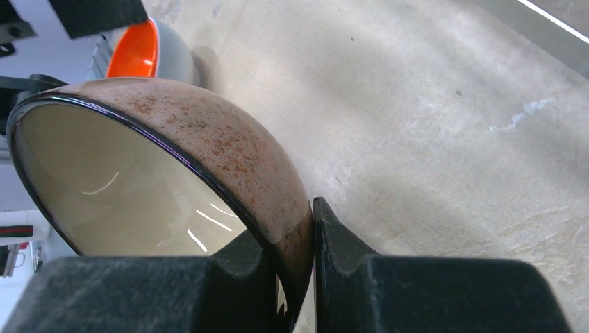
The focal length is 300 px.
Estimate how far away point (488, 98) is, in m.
0.166
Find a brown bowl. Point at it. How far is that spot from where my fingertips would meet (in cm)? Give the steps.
Where the fingertips would meet: at (296, 202), depth: about 15.0 cm
Brown bowl: at (154, 170), depth: about 15.5 cm
Forward = object depth - fingertip depth = 15.5 - 15.0 = 0.5 cm
Right of the fingertips: about -7.4 cm
Down from the fingertips: about -1.6 cm
Distance = sqrt(forward^2 + right^2 + down^2) = sqrt(0.5^2 + (-7.4)^2 + (-1.6)^2) = 7.6 cm
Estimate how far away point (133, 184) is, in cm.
15.5
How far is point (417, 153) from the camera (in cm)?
18.9
